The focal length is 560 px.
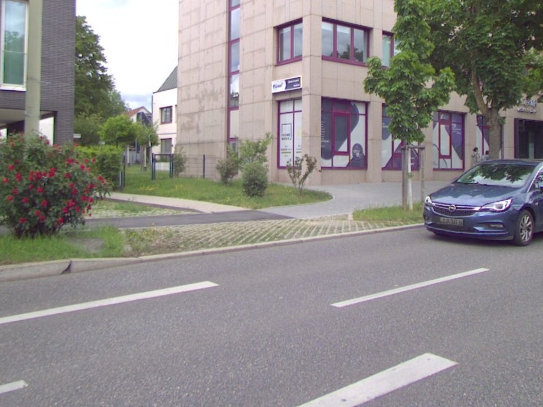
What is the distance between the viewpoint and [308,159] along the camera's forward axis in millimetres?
19274

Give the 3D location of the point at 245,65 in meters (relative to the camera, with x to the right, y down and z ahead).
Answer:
(-1.24, -6.45, 26.74)

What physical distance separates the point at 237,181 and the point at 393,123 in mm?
9613

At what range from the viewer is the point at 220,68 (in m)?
28.7

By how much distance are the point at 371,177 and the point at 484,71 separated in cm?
862

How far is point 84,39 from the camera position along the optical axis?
5455 centimetres

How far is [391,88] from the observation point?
14386 mm

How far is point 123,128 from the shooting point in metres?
31.9

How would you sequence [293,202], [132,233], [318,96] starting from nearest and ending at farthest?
1. [132,233]
2. [293,202]
3. [318,96]

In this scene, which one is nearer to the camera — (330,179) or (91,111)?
(330,179)

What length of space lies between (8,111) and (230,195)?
7.71 meters

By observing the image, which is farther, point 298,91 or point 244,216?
point 298,91

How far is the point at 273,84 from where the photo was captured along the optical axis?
2494cm

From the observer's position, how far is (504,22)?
20.1 meters

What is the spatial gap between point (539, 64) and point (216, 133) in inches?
605

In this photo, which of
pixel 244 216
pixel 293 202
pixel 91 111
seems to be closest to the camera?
pixel 244 216

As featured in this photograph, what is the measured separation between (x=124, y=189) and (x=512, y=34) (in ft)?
54.6

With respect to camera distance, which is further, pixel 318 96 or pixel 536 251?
pixel 318 96

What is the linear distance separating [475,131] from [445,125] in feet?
6.63

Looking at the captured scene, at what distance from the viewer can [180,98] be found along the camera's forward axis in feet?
106

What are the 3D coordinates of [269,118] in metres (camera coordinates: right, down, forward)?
(-0.09, -3.76, 25.33)

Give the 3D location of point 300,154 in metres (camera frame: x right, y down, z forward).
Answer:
(1.27, -2.05, 24.33)

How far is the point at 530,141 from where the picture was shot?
112ft
